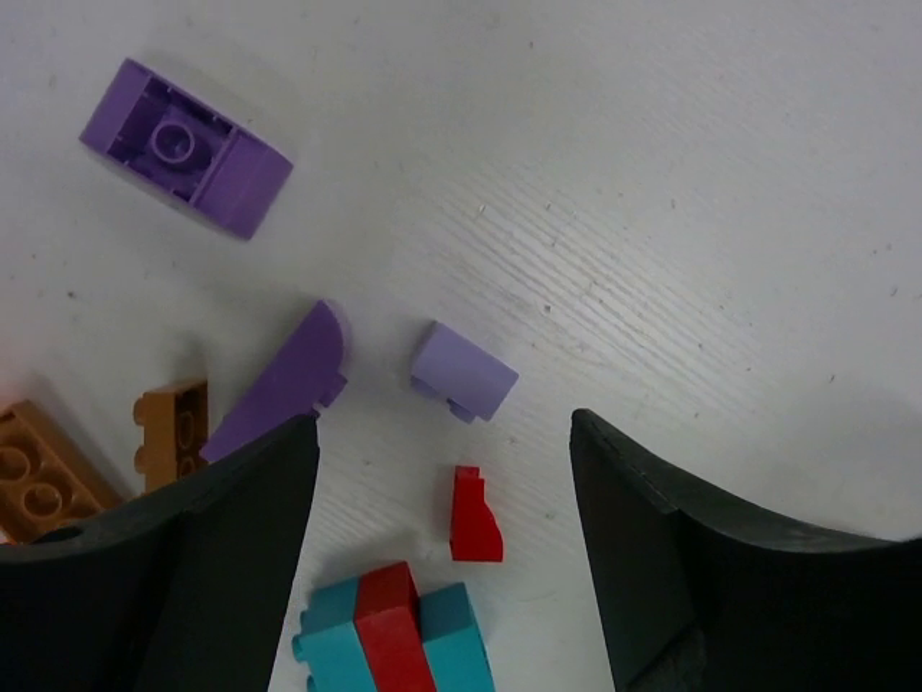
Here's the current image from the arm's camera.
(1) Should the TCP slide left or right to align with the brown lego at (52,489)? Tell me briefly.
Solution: Left, judging by the image.
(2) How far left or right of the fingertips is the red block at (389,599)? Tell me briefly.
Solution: Maybe 2.1cm left.
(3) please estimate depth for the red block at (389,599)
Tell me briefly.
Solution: Roughly 19.9cm.
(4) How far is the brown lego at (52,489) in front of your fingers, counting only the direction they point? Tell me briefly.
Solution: It's 0.8cm.
